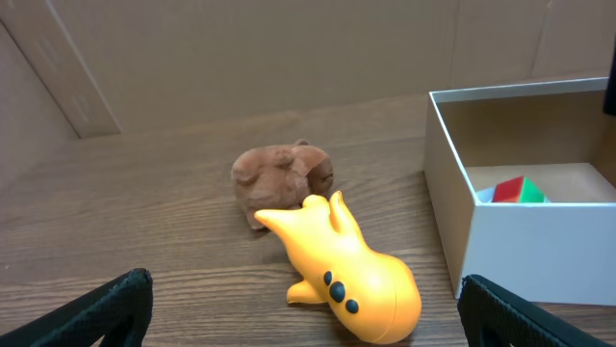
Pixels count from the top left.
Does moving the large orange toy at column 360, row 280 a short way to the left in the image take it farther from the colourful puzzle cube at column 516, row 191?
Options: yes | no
yes
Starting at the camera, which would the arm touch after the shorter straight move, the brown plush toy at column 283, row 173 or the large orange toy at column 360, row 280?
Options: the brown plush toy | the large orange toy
the large orange toy
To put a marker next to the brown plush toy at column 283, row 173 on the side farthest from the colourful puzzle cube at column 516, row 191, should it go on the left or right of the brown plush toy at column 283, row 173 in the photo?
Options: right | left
left
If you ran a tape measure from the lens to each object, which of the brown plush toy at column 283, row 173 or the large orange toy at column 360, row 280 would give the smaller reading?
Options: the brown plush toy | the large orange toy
the large orange toy
